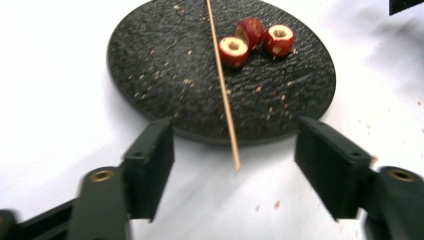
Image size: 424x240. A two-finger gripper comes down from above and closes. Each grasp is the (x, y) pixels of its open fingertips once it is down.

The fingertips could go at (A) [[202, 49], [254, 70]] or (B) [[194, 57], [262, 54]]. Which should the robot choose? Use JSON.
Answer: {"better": "A", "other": "blocked"}

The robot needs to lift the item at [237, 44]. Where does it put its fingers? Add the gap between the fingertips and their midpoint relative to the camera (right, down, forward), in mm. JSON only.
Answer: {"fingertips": [[203, 39], [259, 75]], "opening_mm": 68, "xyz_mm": [17, -61, 208]}

